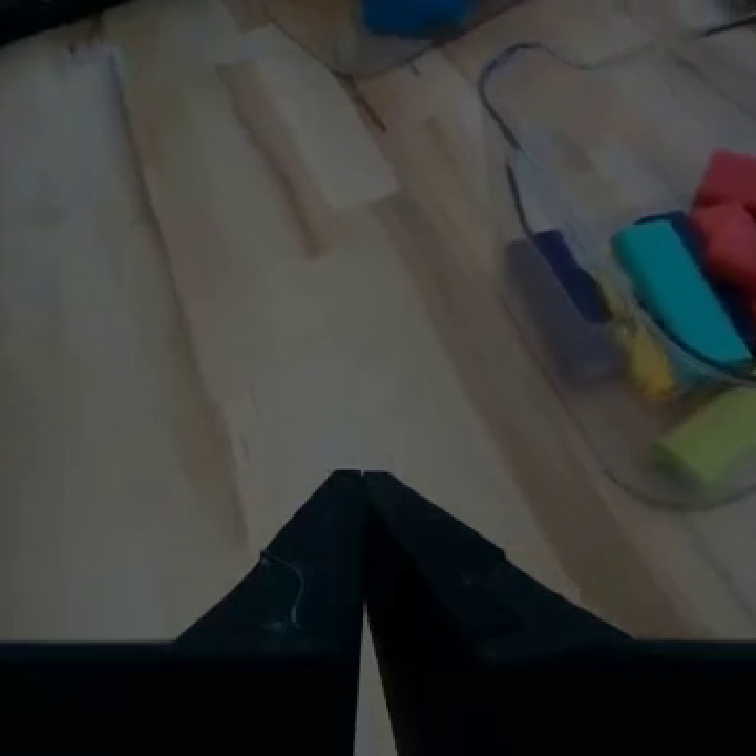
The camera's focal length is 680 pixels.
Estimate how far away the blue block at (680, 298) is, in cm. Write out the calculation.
Real span ≈ 2.6 cm
Edges: (653, 316), (707, 283)
Span in pixels = √((707 - 653)² + (316 - 283)²) = 63 px
Depth = focal length · real span / span in pixels = 680 · 2.6 / 63 = 28.1 cm
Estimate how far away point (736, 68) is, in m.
0.386
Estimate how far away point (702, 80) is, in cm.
38.5
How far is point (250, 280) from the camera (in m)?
0.360
